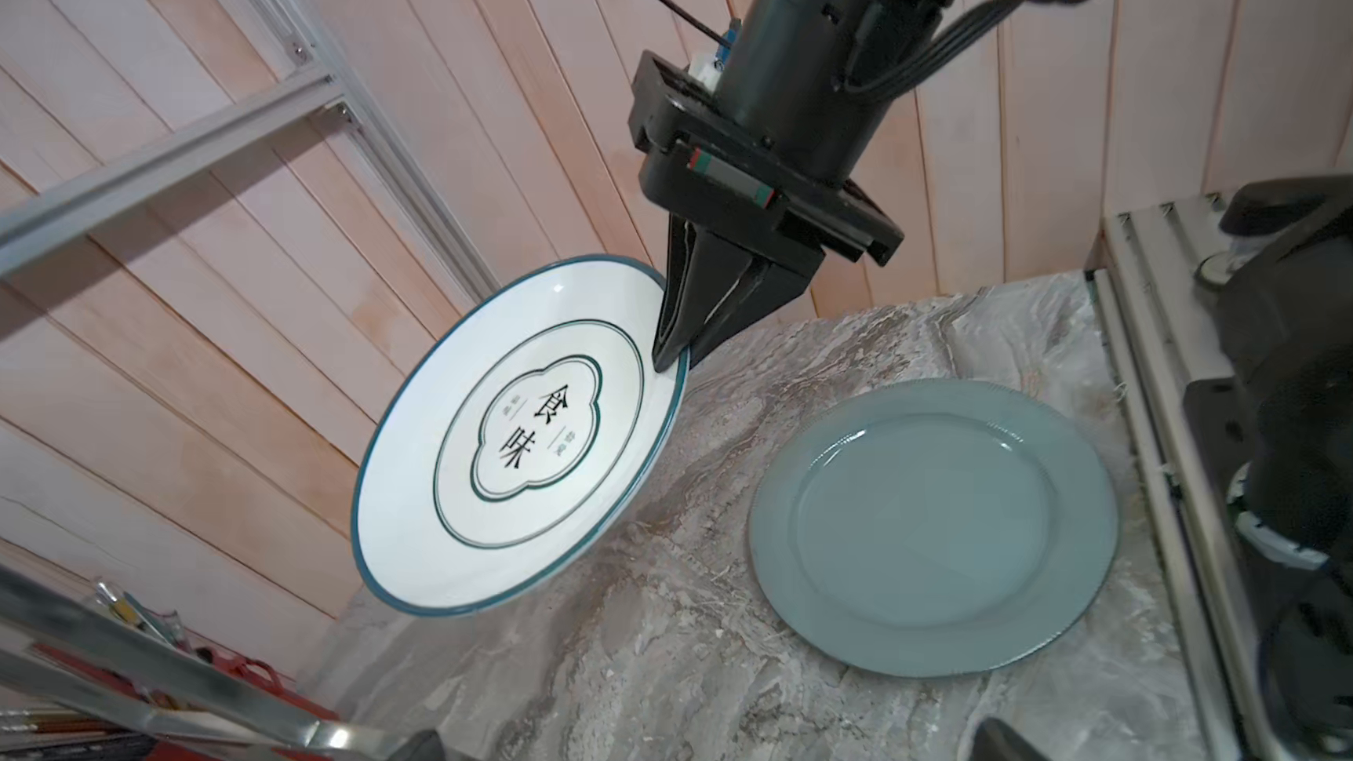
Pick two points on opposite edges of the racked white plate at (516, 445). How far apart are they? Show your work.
True span ~ 19.2 cm
Opposite edges: (387, 601), (654, 272)
Span in pixels = sqrt((654 - 387)**2 + (601 - 272)**2) = 424 px
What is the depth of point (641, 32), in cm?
50.1
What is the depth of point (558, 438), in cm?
27.0
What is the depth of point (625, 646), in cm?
39.4
